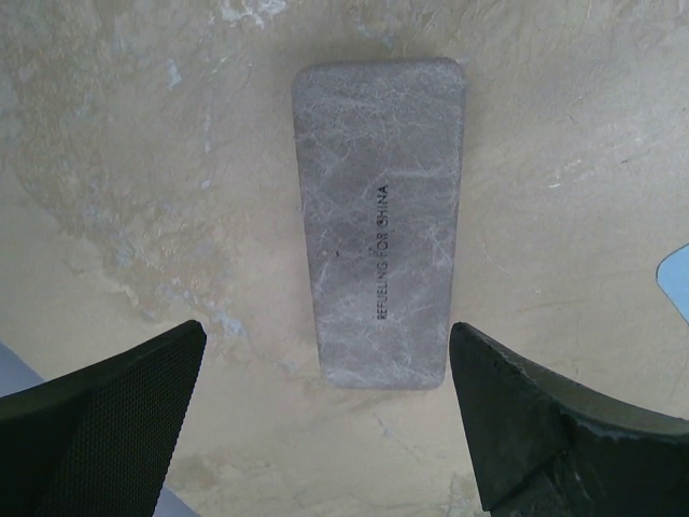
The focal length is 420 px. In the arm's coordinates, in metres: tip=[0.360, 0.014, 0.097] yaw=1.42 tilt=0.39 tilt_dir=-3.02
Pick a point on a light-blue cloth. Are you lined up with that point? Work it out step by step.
Light-blue cloth: pixel (17, 377)
Where the gripper would land: (342, 270)
Error right in the picture ≈ -0.231 m
Error up in the picture ≈ -0.112 m
Picture right, in the arm's axes = (cos(yaw), sin(yaw)) = (cos(1.42), sin(1.42)) = (0.150, 0.989)
Picture up, in the arm's axes = (-sin(yaw), cos(yaw)) = (-0.989, 0.150)
Move = error right × picture right + error up × picture up = -0.231 × (0.150, 0.989) + (-0.112) × (-0.989, 0.150) = (0.076, -0.245) m
Target = tip + move = (0.360, 0.014) + (0.076, -0.245) = (0.436, -0.231) m
Length of the move = √(0.076² + (-0.245)²) = 0.257 m
Lined up (within 0.02 m)? 0.257 ≥ 0.02, so no
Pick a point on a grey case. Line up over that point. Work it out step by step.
Grey case: pixel (379, 126)
Where the gripper would land: (342, 270)
Error right in the picture ≈ 0.015 m
Error up in the picture ≈ 0.064 m
Picture right, in the arm's axes = (cos(yaw), sin(yaw)) = (cos(1.42), sin(1.42)) = (0.150, 0.989)
Picture up, in the arm's axes = (-sin(yaw), cos(yaw)) = (-0.989, 0.150)
Move = error right × picture right + error up × picture up = 0.015 × (0.150, 0.989) + 0.064 × (-0.989, 0.150) = (-0.061, 0.024) m
Target = tip + move = (0.360, 0.014) + (-0.061, 0.024) = (0.299, 0.038) m
Length of the move = √((-0.061)² + 0.024²) = 0.066 m
Already lined up (within 0.02 m)? 0.066 ≥ 0.02, so no
